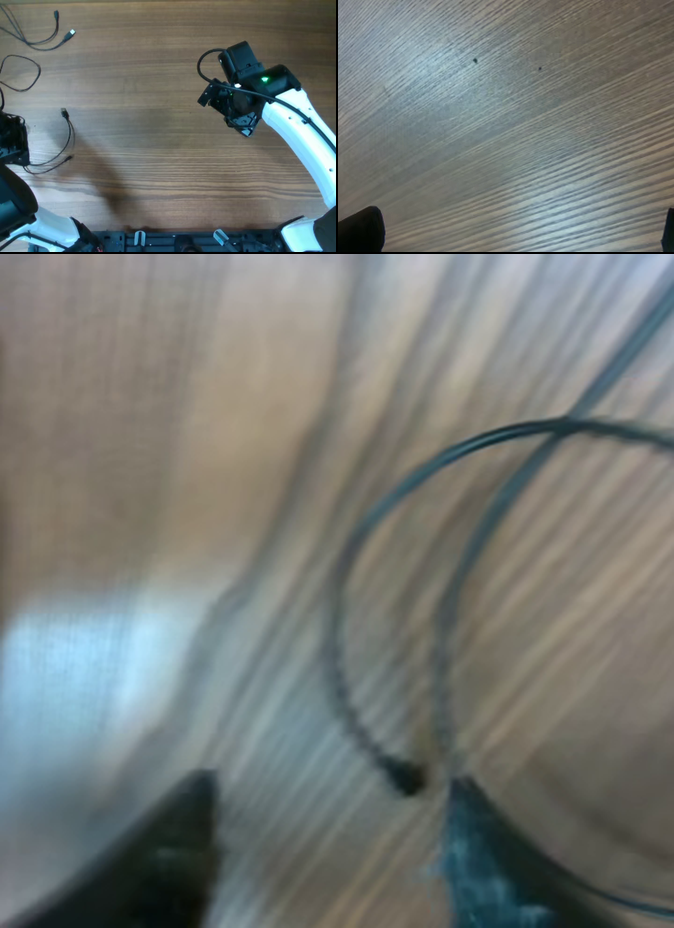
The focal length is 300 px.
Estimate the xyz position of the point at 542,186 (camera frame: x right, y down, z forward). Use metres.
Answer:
(0.034, 0.056, 0.273)

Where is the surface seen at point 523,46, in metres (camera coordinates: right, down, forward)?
(0.014, -0.062, 0.225)

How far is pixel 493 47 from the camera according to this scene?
0.769ft

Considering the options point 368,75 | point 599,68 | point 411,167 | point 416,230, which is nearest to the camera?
point 599,68

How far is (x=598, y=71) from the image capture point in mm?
214

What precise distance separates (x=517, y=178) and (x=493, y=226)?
0.070 meters

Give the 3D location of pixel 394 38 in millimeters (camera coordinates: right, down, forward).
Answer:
(-97, -76, 262)

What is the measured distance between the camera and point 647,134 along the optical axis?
0.220 meters

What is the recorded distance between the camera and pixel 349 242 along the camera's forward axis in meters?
0.080

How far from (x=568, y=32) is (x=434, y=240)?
277 mm

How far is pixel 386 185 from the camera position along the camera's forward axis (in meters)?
0.342

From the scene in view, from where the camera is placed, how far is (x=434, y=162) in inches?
11.99

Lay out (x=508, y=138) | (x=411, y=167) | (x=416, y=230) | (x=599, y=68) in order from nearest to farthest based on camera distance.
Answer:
(x=599, y=68) < (x=508, y=138) < (x=411, y=167) < (x=416, y=230)

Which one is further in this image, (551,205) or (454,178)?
(454,178)

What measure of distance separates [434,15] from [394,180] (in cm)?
18.7

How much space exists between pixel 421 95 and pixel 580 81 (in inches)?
5.68

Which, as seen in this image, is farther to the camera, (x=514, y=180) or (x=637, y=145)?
(x=514, y=180)

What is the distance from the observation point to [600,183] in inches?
9.90

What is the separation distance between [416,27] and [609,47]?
6.18 inches

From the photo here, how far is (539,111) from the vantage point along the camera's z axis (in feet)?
0.797

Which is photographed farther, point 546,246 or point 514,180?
point 546,246

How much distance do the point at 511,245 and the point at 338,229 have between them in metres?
0.262

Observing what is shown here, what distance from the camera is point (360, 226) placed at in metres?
0.085
